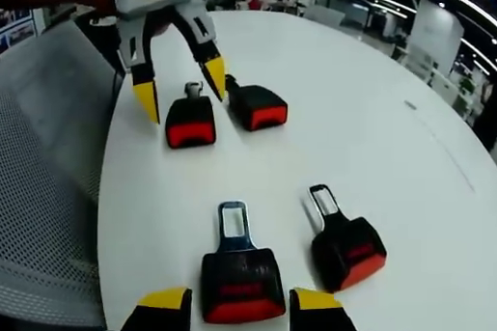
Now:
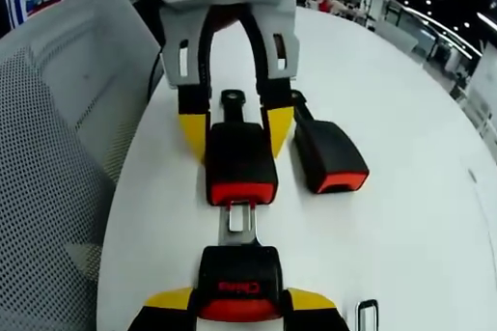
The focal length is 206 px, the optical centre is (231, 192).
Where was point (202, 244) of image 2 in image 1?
[171, 180]
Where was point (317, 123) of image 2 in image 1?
[243, 88]
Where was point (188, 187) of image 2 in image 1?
[155, 149]
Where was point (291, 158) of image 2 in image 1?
[228, 116]
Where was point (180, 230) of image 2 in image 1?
[154, 175]
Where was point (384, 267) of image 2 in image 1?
[327, 171]
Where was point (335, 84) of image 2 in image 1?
[261, 63]
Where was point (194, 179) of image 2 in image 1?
[158, 143]
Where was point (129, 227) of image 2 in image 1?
[115, 185]
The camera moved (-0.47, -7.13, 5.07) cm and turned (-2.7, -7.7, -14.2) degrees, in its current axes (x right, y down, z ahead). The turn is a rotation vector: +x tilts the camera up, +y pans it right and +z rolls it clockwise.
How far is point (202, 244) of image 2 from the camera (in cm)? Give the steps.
Same point in image 1: (171, 180)
Lens distortion: small
With the camera's turn undone = (171, 180) rotated by (2.7, 7.7, 14.2) degrees = (205, 160)
Parallax in y = 160 − 244 = -84 px
Pixels from centre = 160 − 192 = -32 px
Depth = (focal length × move down − pixels from centre × move ahead) ÷ parallax = (206 × (-7.13) − (-32) × 5.07) ÷ (-84) = (-1468.78 − (-162.24)) ÷ (-84) = -1306.54 ÷ (-84) = 15.6 cm
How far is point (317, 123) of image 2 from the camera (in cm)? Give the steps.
Same point in image 1: (243, 88)
Lens distortion: too large to triangulate
Depth by eye ≈ 18.4 cm
